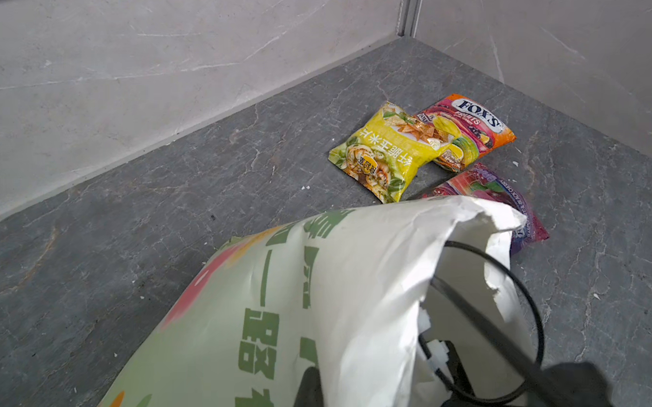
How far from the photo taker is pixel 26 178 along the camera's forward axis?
0.445 metres

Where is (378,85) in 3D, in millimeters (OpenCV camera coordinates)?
(103, -215, 633)

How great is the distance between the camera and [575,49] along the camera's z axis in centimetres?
58.4

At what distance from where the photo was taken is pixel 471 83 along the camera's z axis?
642mm

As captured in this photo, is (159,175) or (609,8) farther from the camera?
(609,8)

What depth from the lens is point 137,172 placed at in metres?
0.480

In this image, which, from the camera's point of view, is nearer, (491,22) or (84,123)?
(84,123)

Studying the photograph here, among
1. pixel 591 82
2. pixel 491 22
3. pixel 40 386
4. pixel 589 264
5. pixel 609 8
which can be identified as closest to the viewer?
pixel 40 386

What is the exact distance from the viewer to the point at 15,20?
359 millimetres

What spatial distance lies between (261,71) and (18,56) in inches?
13.19

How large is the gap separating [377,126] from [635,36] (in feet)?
1.460

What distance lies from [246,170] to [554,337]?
430 millimetres

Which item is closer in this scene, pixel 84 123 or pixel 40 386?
pixel 40 386

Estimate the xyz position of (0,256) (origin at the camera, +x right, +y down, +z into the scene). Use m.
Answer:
(-0.394, 0.061, 0.393)

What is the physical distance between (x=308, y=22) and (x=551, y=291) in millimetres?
562

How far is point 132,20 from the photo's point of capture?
16.94 inches

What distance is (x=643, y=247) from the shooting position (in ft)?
1.372

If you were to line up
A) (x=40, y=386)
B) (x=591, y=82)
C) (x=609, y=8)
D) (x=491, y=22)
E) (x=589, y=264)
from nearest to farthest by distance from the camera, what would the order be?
(x=40, y=386) → (x=589, y=264) → (x=609, y=8) → (x=591, y=82) → (x=491, y=22)

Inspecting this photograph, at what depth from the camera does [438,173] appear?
1.611 ft

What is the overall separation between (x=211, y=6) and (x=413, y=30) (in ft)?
1.685

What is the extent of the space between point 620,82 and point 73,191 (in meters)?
0.889

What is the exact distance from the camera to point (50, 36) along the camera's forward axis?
1.267ft

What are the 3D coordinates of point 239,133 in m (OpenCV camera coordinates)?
(-0.144, -0.109, 0.539)
